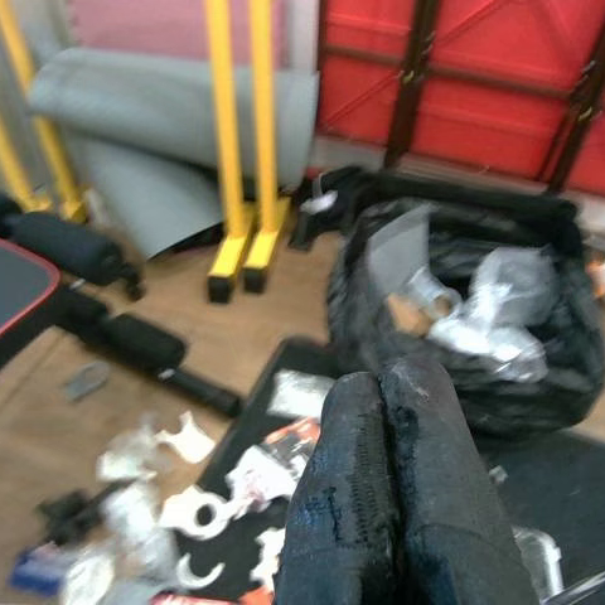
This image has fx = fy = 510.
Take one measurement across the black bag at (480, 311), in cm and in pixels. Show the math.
True span ≈ 46.2 cm
Opposite edges: (329, 291), (600, 328)
Apparent span = √((600 - 329)² + (328 - 291)²) = 274 px
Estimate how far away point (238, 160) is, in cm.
106.3
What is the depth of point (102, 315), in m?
0.783
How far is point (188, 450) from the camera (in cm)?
87.0
